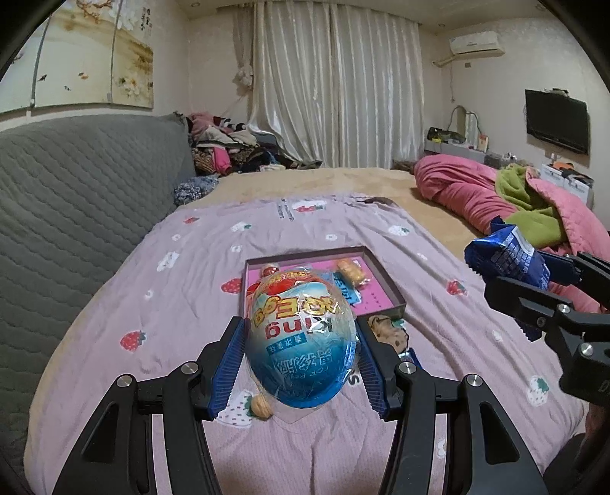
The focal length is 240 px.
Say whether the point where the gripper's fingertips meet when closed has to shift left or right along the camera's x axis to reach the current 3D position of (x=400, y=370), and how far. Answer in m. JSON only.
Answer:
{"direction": "right", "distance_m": 0.037}

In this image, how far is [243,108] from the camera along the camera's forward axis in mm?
2233

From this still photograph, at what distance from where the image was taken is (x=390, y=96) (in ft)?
7.44

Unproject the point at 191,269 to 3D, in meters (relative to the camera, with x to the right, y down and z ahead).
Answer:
(-0.287, 0.024, 0.569)

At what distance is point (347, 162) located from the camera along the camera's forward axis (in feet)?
8.74

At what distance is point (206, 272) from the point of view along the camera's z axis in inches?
22.01

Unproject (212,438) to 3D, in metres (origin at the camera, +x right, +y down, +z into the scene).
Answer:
(-0.116, 0.233, 0.226)

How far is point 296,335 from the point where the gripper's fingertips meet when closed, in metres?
0.04

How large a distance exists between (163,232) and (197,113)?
1.56m

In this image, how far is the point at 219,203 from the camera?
1087 mm

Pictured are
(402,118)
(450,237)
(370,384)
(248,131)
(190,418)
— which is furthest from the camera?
(402,118)

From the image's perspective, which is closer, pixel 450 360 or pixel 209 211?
pixel 450 360

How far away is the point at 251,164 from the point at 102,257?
4.963ft

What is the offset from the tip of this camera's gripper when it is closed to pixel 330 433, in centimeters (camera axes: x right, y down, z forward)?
(3.7, 18.4, 10.6)

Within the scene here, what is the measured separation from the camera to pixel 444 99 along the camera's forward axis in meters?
2.31

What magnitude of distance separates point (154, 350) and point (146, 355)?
0.71 inches

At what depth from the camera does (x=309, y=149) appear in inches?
99.20

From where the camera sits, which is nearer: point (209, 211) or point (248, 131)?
point (209, 211)

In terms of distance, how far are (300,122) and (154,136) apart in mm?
1792

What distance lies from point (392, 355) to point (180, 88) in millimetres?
2750

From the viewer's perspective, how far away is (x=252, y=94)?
7.039ft

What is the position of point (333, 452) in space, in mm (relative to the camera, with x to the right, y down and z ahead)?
(39, 231, 211)

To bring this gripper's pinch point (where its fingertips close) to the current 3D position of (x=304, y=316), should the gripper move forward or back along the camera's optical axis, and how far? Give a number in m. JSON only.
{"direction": "back", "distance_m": 0.041}

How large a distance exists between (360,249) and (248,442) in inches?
19.59

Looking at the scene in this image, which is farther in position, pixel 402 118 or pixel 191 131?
pixel 402 118

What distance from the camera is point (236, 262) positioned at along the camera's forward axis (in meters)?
0.59

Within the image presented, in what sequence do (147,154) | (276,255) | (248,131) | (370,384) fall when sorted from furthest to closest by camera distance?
(248,131) > (147,154) > (276,255) > (370,384)
